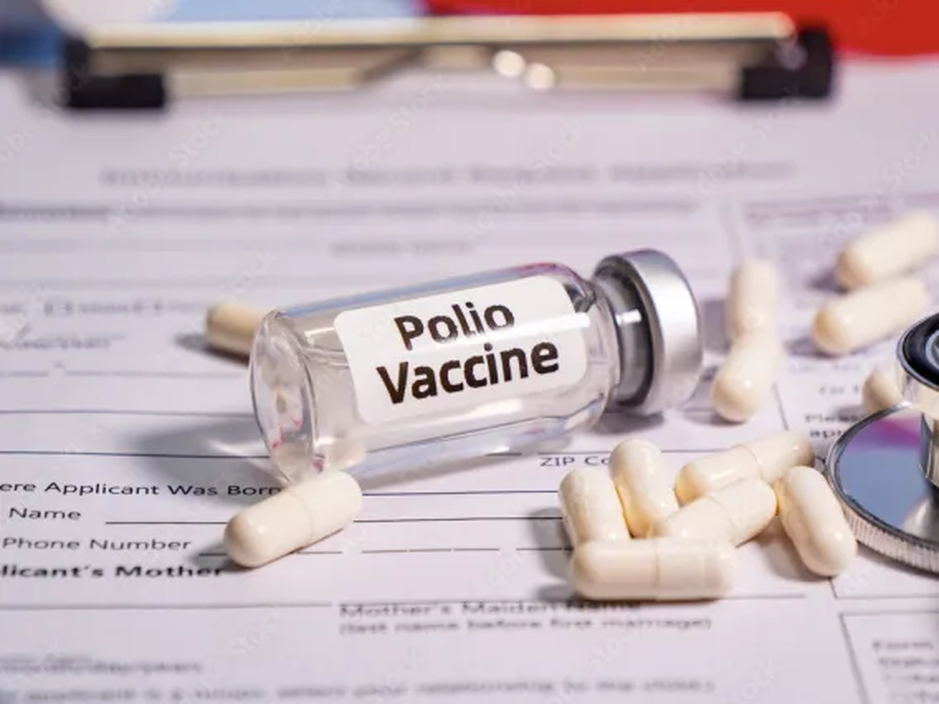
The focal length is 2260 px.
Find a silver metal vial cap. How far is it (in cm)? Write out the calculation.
Pixel: (652, 331)
Edges: (640, 250), (665, 409)
Span in the image = √((665 − 640)² + (409 − 250)²) = 161 px
True span ≈ 2.0 cm
Distance from the camera = focal length × true span / span in the image = 2260 × 2.0 / 161 = 28.1 cm
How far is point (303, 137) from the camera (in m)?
0.361
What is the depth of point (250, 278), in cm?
32.0
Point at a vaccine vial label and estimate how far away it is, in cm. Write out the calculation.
Pixel: (462, 349)
Edges: (349, 366), (587, 323)
Span in the image = √((587 − 349)² + (366 − 323)²) = 242 px
True span ≈ 2.9 cm
Distance from the camera = focal length × true span / span in the image = 2260 × 2.9 / 242 = 27.1 cm
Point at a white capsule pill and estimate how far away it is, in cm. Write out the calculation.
Pixel: (653, 569)
Edges: (571, 570), (734, 569)
Span in the image = √((734 − 571)² + (570 − 569)²) = 163 px
True span ≈ 1.8 cm
Distance from the camera = focal length × true span / span in the image = 2260 × 1.8 / 163 = 25.0 cm
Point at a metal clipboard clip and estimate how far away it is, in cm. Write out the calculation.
Pixel: (452, 47)
Edges: (68, 60), (829, 53)
Span in the image = √((829 − 68)² + (60 − 53)²) = 761 px
True span ≈ 12.5 cm
Distance from the camera = focal length × true span / span in the image = 2260 × 12.5 / 761 = 37.1 cm
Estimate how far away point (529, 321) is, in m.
0.270
